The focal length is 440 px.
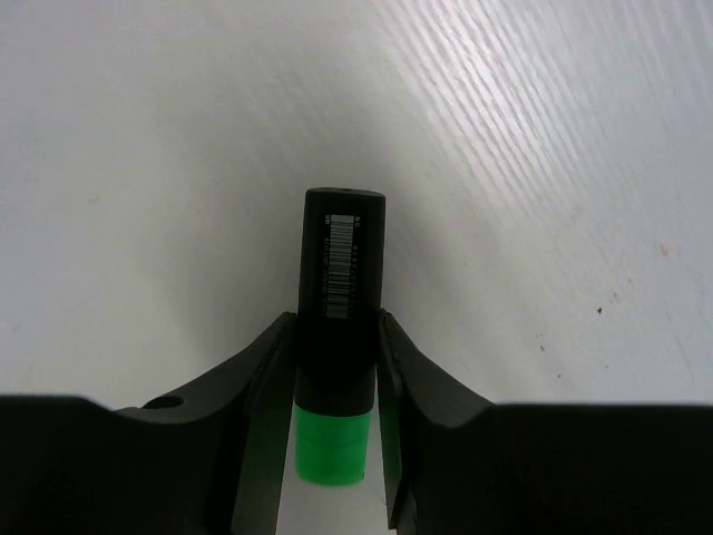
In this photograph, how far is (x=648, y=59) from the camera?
134 mm

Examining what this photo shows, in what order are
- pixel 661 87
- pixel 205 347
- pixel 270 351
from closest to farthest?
pixel 270 351, pixel 661 87, pixel 205 347

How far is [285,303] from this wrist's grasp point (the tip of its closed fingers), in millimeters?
30

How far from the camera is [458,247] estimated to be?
0.157 meters

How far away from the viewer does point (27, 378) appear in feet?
0.627

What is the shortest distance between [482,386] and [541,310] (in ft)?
0.125

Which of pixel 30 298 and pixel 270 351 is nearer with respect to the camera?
pixel 270 351

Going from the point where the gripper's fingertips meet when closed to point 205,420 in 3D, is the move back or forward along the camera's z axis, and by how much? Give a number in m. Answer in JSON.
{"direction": "back", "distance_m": 0.092}

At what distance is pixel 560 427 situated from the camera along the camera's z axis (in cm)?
3.3

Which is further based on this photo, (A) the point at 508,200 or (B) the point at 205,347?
(B) the point at 205,347

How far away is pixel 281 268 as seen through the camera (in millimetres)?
165

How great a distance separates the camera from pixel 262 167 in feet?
0.507

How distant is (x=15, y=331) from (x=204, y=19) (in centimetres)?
15.1

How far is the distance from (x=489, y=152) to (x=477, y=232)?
28 millimetres

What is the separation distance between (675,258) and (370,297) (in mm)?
110

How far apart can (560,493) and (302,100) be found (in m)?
0.142

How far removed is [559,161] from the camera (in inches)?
5.73

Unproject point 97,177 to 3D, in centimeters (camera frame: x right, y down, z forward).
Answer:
(-9.6, -3.6, 16.1)

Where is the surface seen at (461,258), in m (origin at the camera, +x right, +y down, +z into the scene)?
(0.038, -0.006, 0.158)

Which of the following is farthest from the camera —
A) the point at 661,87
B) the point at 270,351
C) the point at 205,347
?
the point at 205,347

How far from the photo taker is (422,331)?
6.62 inches

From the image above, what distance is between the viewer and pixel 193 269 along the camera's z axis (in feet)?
0.553

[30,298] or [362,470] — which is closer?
[362,470]

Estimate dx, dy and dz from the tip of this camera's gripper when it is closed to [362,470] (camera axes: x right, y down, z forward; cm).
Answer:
(0.8, 5.2, 0.2)

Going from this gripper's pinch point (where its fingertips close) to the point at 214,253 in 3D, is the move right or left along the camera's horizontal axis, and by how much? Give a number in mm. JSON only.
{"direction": "left", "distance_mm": 48}

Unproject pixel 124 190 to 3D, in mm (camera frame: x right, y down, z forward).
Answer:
(-87, -31, 161)

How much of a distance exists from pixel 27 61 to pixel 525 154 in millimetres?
175
